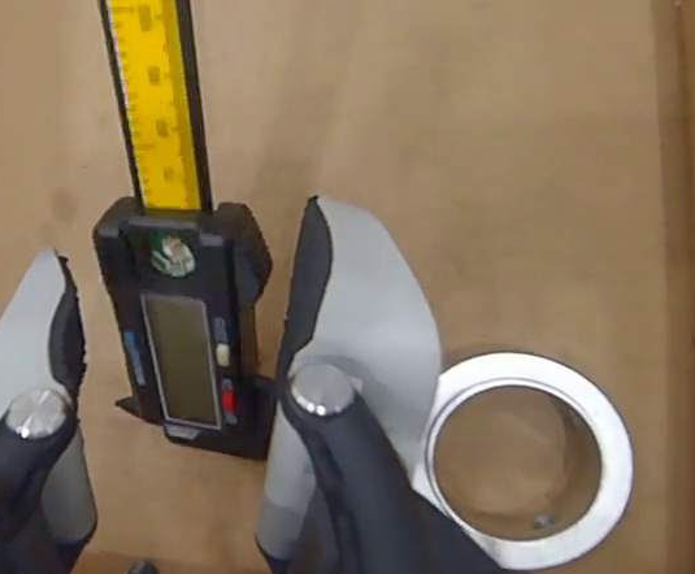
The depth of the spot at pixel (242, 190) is 0.171 m.
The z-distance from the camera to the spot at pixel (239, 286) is 0.115 m.
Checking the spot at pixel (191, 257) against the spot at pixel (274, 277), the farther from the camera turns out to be the spot at pixel (274, 277).
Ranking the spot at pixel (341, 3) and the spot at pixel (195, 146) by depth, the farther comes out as the spot at pixel (341, 3).
